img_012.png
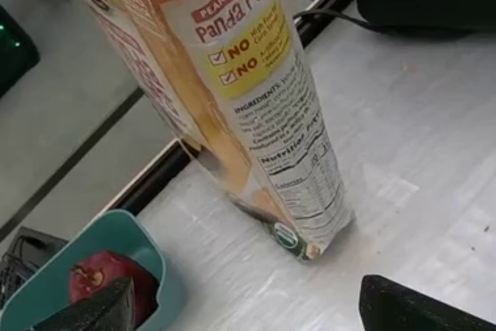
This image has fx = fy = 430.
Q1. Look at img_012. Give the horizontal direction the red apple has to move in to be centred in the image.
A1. right

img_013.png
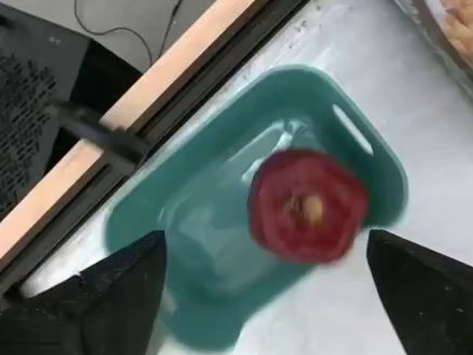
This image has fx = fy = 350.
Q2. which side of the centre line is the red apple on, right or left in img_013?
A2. right

